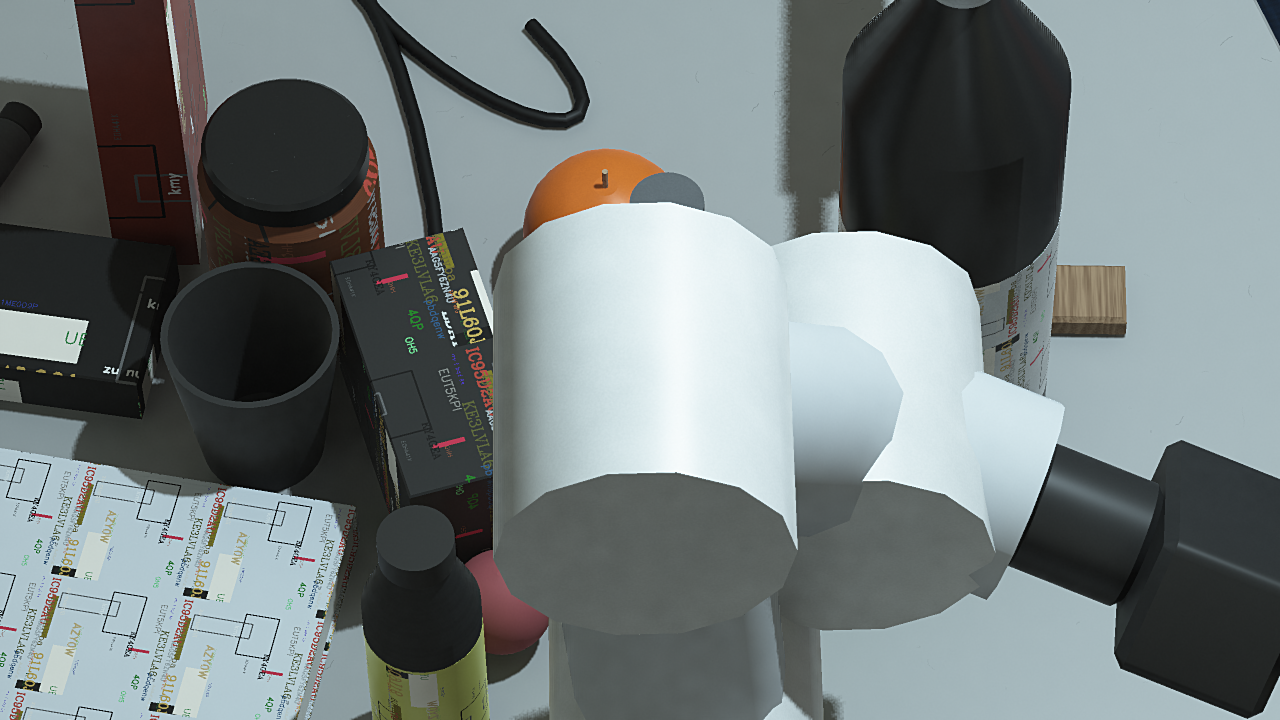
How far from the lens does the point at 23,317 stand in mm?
2256

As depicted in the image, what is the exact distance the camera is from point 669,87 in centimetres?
235.5

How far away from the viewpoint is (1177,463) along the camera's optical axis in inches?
79.17

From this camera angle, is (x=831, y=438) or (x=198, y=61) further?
(x=198, y=61)

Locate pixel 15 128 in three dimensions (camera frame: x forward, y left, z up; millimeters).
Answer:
(2325, 270, 100)

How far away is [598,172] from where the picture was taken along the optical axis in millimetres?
2248

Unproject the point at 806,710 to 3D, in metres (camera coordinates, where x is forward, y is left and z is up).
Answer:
(1.979, -0.061, -0.129)

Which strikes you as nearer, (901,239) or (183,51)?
(901,239)

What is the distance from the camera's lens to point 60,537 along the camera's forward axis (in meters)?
2.19

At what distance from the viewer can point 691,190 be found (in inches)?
84.62

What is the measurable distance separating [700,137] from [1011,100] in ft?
1.08

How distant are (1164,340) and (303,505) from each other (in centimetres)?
37.4

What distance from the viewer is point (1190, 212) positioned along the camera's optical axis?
91.03 inches

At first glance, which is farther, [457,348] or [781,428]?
[457,348]

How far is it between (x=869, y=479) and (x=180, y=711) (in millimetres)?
363

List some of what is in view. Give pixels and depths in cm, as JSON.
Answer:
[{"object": "jar", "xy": [289, 179], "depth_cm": 218.9}, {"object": "cup", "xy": [254, 370], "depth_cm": 225.0}]

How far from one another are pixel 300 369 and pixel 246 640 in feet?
0.44

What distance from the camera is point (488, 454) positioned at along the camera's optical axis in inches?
84.69
